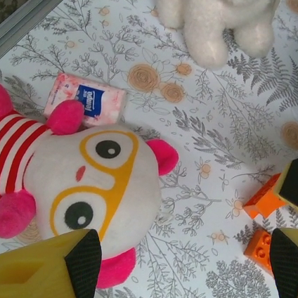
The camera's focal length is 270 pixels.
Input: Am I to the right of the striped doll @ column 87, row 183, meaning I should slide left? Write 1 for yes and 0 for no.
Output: 1
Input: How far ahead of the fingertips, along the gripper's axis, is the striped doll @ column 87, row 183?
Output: 0.106 meters in the pointing direction.
